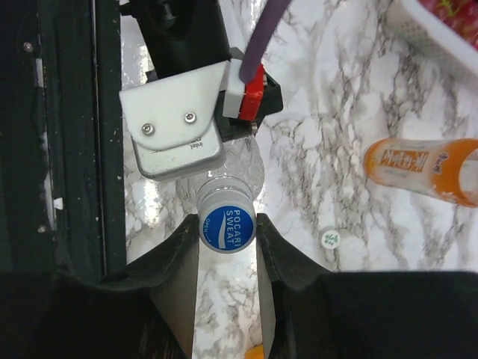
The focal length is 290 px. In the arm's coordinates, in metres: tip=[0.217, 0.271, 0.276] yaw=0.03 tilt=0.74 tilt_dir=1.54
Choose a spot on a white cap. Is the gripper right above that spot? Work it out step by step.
White cap: pixel (226, 212)
Spot straight below the gripper: (225, 170)
Offset right in the picture ≈ -0.002 m
Offset up in the picture ≈ 0.006 m (as if seen from straight overhead; perspective puts the point's pixel below the landing spot)
Picture right, in the arm's axes = (cos(yaw), sin(yaw)) = (cos(0.03), sin(0.03)) = (1.000, 0.030)
Picture up, in the arm's axes = (-sin(yaw), cos(yaw)) = (-0.030, 1.000)
Move = offset right × picture right + offset up × picture up = -0.002 × (1.000, 0.030) + 0.006 × (-0.030, 1.000) = (-0.002, 0.006) m
Goal = tip + move = (0.217, 0.271) + (-0.002, 0.006) = (0.215, 0.277) m
Length of the move = √((-0.002)² + 0.006²) = 0.006 m
Lined up (within 0.02 m)? 0.006 < 0.02, so yes
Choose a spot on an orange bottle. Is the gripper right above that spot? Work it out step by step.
Orange bottle: pixel (435, 168)
Spot straight below the gripper: (225, 170)
Offset right in the picture ≈ 0.193 m
Offset up in the picture ≈ 0.012 m
Picture right, in the arm's axes = (cos(yaw), sin(yaw)) = (cos(0.03), sin(0.03)) = (1.000, 0.030)
Picture up, in the arm's axes = (-sin(yaw), cos(yaw)) = (-0.030, 1.000)
Move = offset right × picture right + offset up × picture up = 0.193 × (1.000, 0.030) + 0.012 × (-0.030, 1.000) = (0.193, 0.018) m
Goal = tip + move = (0.217, 0.271) + (0.193, 0.018) = (0.410, 0.289) m
Length of the move = √(0.193² + 0.018²) = 0.194 m
Lined up (within 0.02 m)? 0.194 ≥ 0.02, so no
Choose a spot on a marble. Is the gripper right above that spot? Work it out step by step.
Marble: pixel (357, 89)
Spot straight below the gripper: (225, 170)
Offset right in the picture ≈ 0.185 m
Offset up in the picture ≈ 0.110 m
Picture right, in the arm's axes = (cos(yaw), sin(yaw)) = (cos(0.03), sin(0.03)) = (1.000, 0.030)
Picture up, in the arm's axes = (-sin(yaw), cos(yaw)) = (-0.030, 1.000)
Move = offset right × picture right + offset up × picture up = 0.185 × (1.000, 0.030) + 0.110 × (-0.030, 1.000) = (0.182, 0.116) m
Goal = tip + move = (0.217, 0.271) + (0.182, 0.116) = (0.399, 0.387) m
Length of the move = √(0.182² + 0.116²) = 0.216 m
Lined up (within 0.02 m)? 0.216 ≥ 0.02, so no
